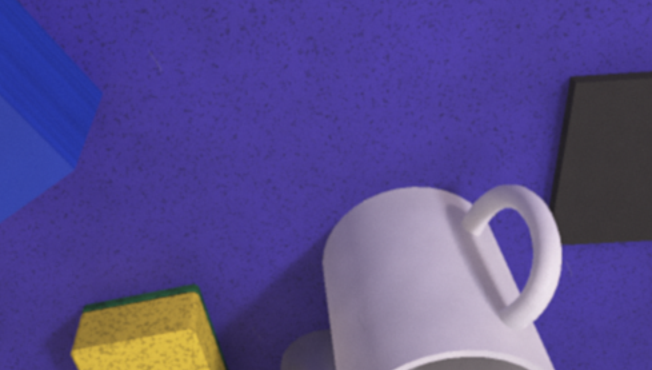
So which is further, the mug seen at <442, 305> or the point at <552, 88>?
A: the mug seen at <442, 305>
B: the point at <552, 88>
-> B: the point at <552, 88>
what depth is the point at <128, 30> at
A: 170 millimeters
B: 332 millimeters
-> B: 332 millimeters
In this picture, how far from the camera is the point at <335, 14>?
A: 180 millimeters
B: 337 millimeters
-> B: 337 millimeters
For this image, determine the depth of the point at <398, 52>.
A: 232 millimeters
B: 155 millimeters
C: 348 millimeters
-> C: 348 millimeters
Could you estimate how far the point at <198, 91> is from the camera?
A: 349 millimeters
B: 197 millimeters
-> A: 349 millimeters
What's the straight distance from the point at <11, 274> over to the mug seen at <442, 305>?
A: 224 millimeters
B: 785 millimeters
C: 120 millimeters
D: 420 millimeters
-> A: 224 millimeters
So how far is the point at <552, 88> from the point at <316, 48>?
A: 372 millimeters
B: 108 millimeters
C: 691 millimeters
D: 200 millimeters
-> B: 108 millimeters
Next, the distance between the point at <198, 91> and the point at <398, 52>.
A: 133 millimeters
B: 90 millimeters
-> B: 90 millimeters
